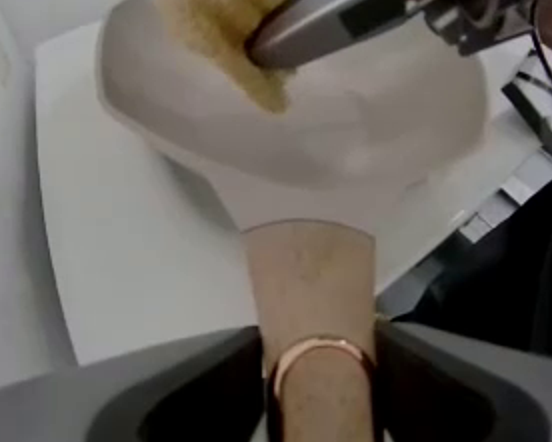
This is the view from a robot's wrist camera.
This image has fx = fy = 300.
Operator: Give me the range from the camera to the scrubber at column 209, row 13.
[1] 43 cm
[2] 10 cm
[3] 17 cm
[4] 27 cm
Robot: 2
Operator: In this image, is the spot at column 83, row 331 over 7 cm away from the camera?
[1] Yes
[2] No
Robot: 1
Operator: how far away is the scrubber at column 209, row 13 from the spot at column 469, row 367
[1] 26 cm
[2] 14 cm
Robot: 2
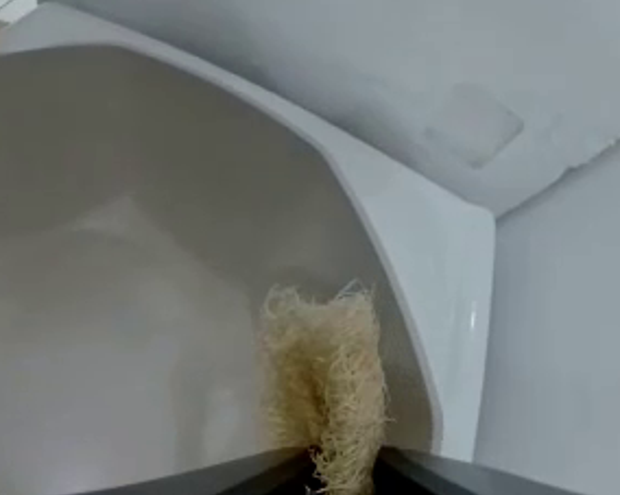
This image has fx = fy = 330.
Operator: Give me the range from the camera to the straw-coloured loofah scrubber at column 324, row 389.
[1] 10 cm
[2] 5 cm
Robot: 1
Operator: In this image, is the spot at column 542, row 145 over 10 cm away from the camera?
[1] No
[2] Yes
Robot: 2
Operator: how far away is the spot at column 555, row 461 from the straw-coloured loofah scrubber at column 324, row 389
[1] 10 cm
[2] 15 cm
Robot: 2
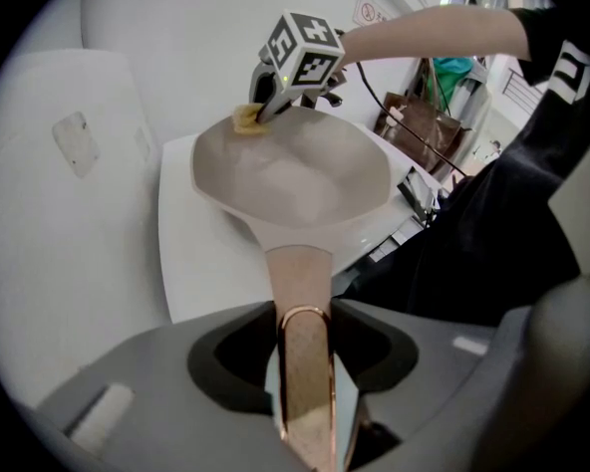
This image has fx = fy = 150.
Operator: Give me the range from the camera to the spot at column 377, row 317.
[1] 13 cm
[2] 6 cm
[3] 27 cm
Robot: 2
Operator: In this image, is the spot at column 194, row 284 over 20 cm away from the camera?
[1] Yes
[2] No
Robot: 2
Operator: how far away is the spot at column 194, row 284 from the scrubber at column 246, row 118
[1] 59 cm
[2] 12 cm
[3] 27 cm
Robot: 3
